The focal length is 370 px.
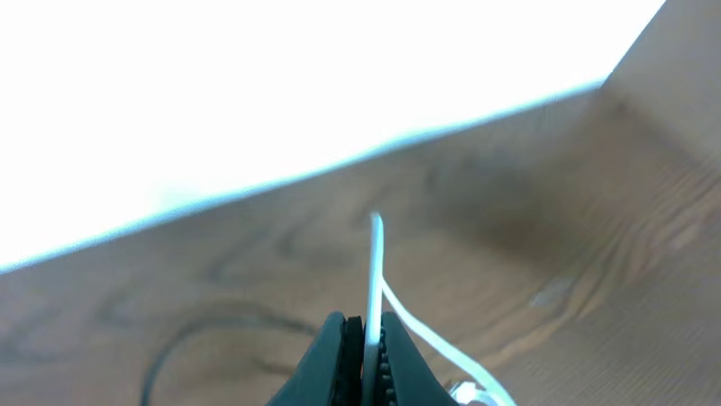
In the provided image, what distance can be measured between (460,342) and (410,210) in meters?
0.190

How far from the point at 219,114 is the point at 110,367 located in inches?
10.94

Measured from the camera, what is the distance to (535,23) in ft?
1.787

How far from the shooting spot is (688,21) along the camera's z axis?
26.13 inches

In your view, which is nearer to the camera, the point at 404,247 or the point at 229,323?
the point at 229,323

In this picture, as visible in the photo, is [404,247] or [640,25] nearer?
[404,247]

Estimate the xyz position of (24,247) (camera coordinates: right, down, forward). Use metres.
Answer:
(-0.372, 0.048, 0.397)

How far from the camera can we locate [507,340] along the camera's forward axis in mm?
437

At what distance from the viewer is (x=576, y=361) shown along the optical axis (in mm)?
434

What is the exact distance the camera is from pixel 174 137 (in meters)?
0.386

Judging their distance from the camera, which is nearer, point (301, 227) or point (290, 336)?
point (290, 336)

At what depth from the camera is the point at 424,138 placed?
2.055 ft

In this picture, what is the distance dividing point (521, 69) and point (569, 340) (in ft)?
1.419

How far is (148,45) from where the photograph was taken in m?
0.307

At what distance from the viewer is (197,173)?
439mm

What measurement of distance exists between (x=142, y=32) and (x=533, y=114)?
0.665m

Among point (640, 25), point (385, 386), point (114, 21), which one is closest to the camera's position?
point (385, 386)

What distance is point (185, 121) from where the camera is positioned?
0.378 metres

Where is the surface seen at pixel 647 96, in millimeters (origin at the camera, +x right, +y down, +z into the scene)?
(597, -225, 761)

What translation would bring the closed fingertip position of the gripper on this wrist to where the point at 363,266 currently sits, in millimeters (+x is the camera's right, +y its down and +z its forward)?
(1, 47, 372)

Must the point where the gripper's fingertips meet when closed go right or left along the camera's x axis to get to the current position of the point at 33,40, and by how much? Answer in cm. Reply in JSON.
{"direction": "left", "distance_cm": 24.1}

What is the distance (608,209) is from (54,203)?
0.753m

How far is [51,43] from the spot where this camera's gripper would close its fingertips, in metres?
0.332

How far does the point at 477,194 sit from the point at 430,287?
0.183 metres

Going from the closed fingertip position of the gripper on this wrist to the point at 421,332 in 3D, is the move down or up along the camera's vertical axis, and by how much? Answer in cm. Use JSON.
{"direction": "down", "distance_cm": 11.7}

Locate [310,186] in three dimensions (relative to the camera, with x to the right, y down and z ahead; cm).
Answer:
(-7.6, -2.4, 52.9)

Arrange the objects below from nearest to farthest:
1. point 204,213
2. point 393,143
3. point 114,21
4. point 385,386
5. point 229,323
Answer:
point 385,386 < point 114,21 < point 229,323 < point 204,213 < point 393,143
